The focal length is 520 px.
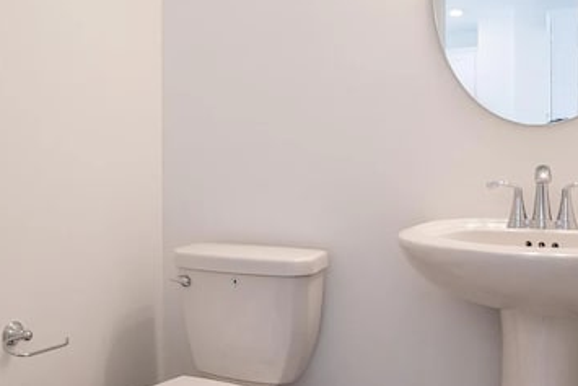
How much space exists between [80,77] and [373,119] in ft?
2.72

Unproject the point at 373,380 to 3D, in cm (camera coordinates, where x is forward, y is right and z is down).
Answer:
(151, 24, 53)

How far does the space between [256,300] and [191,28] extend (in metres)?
0.92

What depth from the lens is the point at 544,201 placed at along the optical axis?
1.24 m

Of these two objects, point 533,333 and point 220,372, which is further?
point 220,372

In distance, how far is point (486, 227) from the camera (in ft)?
4.12

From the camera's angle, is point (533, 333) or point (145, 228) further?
point (145, 228)

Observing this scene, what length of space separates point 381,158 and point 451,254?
1.74 ft

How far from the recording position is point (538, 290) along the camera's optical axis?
0.94 m

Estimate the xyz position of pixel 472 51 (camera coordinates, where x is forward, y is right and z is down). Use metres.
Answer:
(1.38, 0.48, -0.37)

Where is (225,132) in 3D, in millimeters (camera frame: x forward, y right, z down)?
(1670, -205, -194)

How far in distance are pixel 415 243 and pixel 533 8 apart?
73cm

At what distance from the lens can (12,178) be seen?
125 centimetres

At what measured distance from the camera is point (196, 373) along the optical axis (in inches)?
67.6

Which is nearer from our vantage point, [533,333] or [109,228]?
[533,333]

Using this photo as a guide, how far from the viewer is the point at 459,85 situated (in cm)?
139

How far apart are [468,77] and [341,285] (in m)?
0.67

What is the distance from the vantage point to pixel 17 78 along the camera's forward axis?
1.26 meters

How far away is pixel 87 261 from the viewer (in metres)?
1.48

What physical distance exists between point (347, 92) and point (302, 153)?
22 centimetres

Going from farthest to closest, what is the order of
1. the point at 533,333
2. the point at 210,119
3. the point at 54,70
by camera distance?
the point at 210,119 > the point at 54,70 > the point at 533,333

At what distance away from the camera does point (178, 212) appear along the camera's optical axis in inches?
69.5

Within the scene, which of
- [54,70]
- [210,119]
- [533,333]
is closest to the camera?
[533,333]
